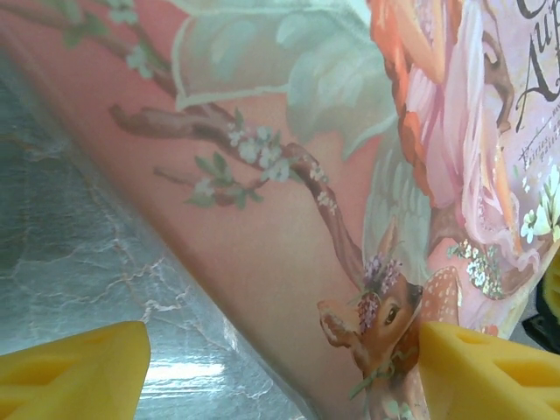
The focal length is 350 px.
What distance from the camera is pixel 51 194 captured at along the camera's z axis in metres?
0.111

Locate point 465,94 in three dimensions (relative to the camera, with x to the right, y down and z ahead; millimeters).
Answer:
(50, -31, 91)

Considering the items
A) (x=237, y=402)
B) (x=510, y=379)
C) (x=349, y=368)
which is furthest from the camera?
(x=237, y=402)

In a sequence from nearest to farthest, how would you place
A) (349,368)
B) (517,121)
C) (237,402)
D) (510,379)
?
(510,379) < (349,368) < (517,121) < (237,402)

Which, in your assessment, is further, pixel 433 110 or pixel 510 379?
pixel 433 110

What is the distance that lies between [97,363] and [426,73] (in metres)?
0.097

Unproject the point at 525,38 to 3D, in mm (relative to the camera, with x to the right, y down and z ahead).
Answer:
(76, -53, 104)

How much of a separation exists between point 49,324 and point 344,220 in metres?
0.106

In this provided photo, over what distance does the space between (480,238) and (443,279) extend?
0.022m

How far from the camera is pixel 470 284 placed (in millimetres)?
104

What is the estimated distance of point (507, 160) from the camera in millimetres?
108

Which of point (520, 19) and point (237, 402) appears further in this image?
point (237, 402)

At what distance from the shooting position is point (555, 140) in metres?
0.125

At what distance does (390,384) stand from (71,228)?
0.109 metres

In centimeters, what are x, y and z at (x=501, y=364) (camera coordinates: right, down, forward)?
(4.6, 3.1, 7.0)

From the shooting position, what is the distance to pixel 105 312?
0.125 meters

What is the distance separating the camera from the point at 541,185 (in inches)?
4.90

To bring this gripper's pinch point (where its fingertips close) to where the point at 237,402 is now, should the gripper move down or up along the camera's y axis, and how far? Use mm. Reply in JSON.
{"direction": "down", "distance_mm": 57}

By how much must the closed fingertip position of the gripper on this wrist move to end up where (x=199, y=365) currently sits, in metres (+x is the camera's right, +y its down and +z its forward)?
(-0.035, 0.033, 0.056)

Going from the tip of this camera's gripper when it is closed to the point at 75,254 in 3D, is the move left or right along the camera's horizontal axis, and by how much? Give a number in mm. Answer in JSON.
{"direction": "left", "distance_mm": 70}

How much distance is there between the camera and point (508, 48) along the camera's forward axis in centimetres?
10.0

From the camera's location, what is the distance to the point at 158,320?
13.7 cm

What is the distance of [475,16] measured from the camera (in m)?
0.089

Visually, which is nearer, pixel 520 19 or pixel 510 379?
pixel 510 379

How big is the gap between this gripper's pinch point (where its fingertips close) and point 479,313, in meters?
0.066

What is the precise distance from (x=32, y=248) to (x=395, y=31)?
0.399 ft

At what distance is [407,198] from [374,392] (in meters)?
0.050
